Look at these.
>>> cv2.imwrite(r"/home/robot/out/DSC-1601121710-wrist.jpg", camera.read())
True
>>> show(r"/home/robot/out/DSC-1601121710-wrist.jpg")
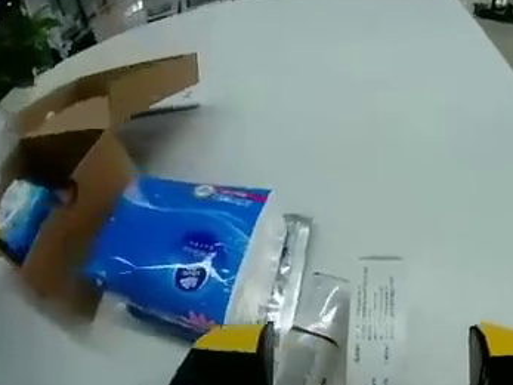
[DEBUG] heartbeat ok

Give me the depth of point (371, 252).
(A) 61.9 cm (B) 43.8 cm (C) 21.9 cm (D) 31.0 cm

C

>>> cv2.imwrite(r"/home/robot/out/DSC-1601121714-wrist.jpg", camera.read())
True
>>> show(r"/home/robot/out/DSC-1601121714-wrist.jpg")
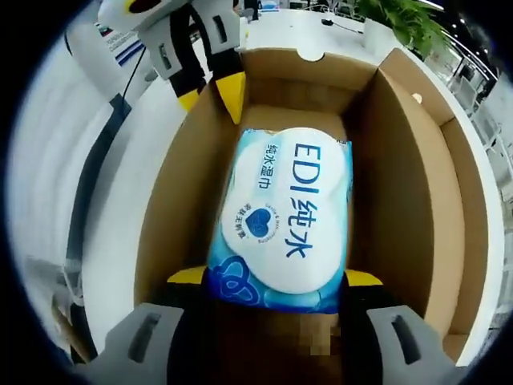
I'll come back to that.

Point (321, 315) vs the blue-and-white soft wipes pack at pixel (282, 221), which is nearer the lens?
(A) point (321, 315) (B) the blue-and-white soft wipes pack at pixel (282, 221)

B

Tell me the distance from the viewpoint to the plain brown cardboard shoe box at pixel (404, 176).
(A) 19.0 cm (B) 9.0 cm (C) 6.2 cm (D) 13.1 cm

B

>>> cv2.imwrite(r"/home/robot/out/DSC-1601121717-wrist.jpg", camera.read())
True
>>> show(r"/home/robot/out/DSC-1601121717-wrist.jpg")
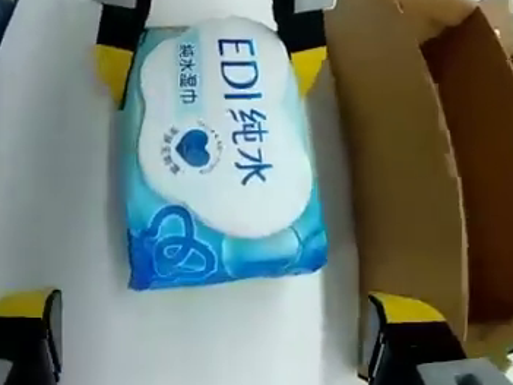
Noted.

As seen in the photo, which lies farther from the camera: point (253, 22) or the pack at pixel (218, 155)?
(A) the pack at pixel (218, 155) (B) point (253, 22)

B

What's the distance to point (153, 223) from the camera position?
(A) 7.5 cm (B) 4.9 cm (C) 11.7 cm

C

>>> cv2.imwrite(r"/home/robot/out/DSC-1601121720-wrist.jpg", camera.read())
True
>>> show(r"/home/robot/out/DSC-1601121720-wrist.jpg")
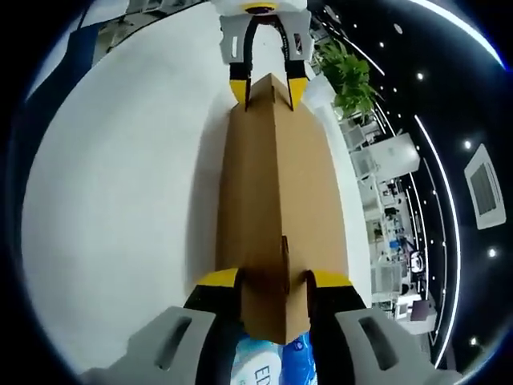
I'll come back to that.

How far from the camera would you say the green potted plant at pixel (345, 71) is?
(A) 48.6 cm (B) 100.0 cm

A

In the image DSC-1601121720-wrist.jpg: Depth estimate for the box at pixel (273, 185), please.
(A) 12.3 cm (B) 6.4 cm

A

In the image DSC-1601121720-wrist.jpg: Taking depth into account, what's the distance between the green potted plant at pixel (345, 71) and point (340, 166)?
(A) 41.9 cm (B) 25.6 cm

A

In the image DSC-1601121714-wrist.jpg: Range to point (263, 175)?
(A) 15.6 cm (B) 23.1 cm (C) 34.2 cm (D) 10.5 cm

D

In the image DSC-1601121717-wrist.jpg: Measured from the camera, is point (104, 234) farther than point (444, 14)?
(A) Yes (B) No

B

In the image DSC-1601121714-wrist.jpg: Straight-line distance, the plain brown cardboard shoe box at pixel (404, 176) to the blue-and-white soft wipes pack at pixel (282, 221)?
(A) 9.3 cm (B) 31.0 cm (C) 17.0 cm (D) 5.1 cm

A

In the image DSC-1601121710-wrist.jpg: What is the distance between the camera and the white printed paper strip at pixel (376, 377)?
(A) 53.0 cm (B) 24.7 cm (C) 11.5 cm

C

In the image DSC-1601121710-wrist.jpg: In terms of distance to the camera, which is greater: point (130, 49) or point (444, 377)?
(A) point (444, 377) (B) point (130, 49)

B

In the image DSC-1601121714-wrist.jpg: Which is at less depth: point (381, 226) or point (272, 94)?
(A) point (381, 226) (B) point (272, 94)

A

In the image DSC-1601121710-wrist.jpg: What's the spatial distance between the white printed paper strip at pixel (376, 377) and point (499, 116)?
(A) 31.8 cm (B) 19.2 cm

A

